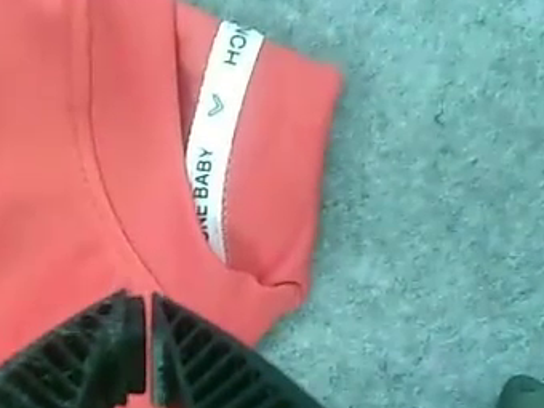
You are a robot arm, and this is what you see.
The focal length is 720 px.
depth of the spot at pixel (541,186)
19.8 cm
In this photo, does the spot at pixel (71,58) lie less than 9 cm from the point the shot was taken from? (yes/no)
no
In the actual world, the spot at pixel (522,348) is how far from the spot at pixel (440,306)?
2.8 cm
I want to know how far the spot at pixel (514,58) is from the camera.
18.9 cm
